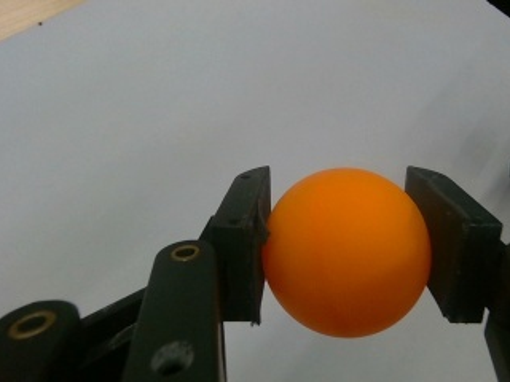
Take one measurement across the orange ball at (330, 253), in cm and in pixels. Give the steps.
True size: about 4.1 cm
Opposite edges: (263, 253), (429, 253)
Size in pixels = 429 - 263 = 166 px
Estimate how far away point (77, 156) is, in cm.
23.7
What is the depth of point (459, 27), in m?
0.387
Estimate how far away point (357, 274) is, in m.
0.077
